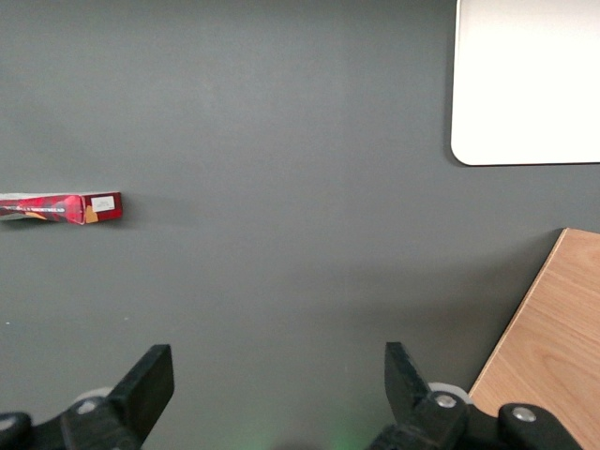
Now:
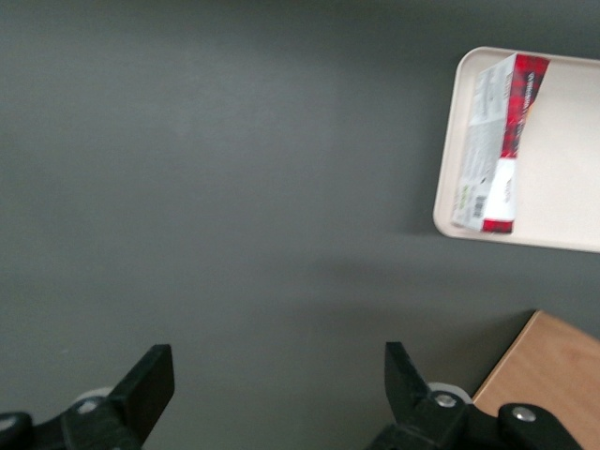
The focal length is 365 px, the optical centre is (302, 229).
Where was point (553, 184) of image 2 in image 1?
[567, 101]
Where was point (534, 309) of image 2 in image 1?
[562, 228]
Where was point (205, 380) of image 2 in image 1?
[255, 331]
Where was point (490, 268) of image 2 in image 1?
[513, 192]
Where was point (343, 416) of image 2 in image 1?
hidden
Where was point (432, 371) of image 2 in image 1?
[468, 300]
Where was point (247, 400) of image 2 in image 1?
[296, 346]
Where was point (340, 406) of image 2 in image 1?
[384, 342]
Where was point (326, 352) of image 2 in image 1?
[365, 291]
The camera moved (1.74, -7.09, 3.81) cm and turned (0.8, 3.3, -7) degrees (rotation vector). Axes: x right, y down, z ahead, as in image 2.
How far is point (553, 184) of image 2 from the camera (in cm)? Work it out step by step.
Same point in image 1: (567, 101)
Lens distortion: small
Without the rotation = (567, 101) rotated by (-0.8, -3.3, 7) degrees = (548, 142)
Disparity in y = 142 - 184 = -42 px
Pixels from centre = 142 - 229 = -87 px
Depth = (focal length × move down - pixels from centre × move ahead) / disparity = (365 × (-7.09) - (-87) × 3.81) / (-42) = (-2587.85 - (-331.47)) / (-42) = -2256.38 / (-42) = 53.7 cm
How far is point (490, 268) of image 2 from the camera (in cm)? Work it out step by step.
Same point in image 1: (513, 192)
Lens distortion: small
Without the rotation = (513, 192) rotated by (-0.8, -3.3, 7) degrees = (488, 222)
Disparity in y = 222 - 268 = -46 px
Pixels from centre = 222 - 229 = -7 px
Depth = (focal length × move down - pixels from centre × move ahead) / disparity = (365 × (-7.09) - (-7) × 3.81) / (-46) = (-2587.85 - (-26.67)) / (-46) = -2561.18 / (-46) = 55.7 cm
